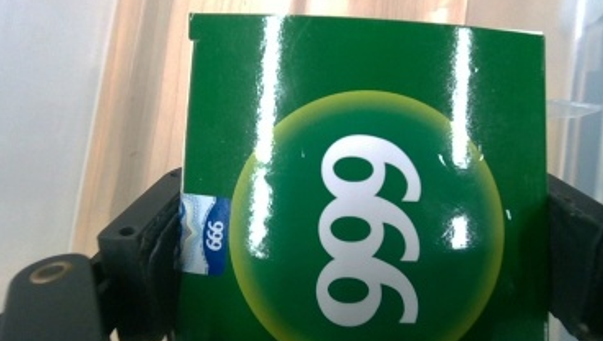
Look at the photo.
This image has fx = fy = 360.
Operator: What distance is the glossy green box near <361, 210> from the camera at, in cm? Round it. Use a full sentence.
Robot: The glossy green box near <361, 210> has a depth from the camera of 7 cm.
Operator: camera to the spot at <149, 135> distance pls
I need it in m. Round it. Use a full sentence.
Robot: The distance from the camera to the spot at <149, 135> is 0.20 m.
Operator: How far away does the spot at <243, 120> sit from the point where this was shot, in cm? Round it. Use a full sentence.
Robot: The z-distance from the camera to the spot at <243, 120> is 7 cm.
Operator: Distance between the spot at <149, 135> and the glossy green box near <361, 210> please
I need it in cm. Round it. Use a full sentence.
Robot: The distance separating the spot at <149, 135> and the glossy green box near <361, 210> is roughly 16 cm.
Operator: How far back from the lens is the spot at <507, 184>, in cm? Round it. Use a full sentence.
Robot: The spot at <507, 184> lies at roughly 7 cm from the camera.
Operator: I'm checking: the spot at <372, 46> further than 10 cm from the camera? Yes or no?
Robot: no
